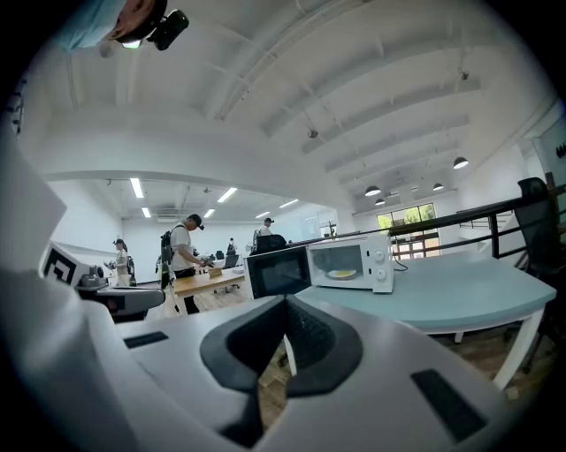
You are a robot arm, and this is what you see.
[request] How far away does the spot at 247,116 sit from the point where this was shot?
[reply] 219 centimeters
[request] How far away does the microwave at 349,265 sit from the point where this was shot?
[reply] 85 centimeters
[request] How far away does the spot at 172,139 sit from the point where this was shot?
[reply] 142 centimeters
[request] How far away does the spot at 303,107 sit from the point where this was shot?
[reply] 214 centimeters
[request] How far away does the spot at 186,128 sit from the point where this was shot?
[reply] 158 centimeters
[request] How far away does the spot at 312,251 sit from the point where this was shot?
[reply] 78 centimeters
